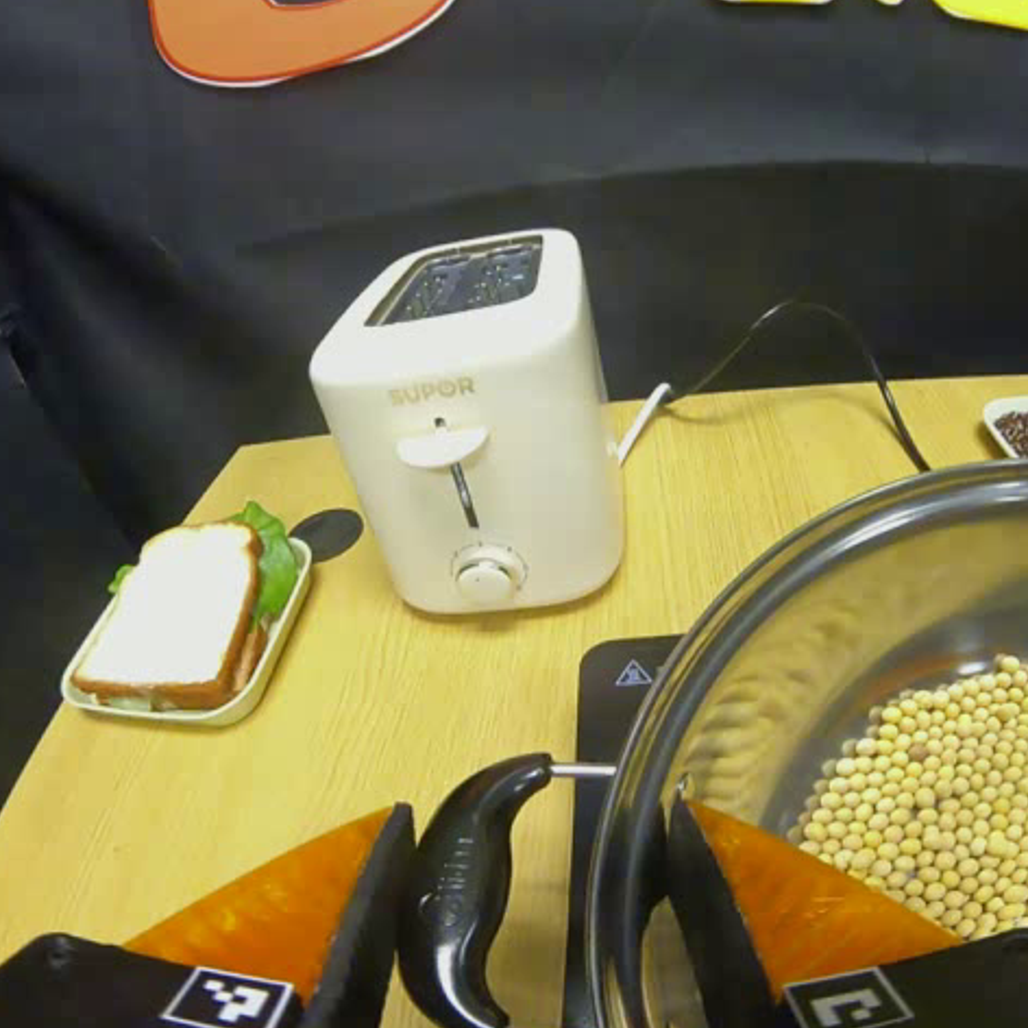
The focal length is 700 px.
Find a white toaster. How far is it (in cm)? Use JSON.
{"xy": [454, 366], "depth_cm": 25.4}
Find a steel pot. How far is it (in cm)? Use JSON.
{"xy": [976, 563], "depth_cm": 19.2}
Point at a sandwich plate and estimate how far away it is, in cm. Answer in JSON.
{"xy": [116, 711], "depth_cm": 28.8}
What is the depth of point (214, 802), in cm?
26.1
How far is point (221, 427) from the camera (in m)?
0.58
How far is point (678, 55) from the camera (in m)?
0.40
